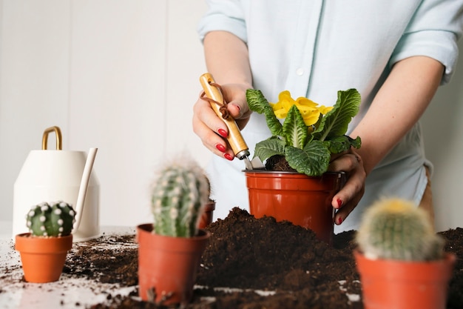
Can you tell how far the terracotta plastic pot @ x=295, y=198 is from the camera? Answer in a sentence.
The terracotta plastic pot @ x=295, y=198 appears at a camera distance of 100.8cm.
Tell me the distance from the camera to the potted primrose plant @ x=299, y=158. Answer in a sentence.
From the viewpoint of this photo, the potted primrose plant @ x=299, y=158 is 97.7cm away.
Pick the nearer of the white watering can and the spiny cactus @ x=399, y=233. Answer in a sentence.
Of the white watering can and the spiny cactus @ x=399, y=233, the shallower in depth is the spiny cactus.
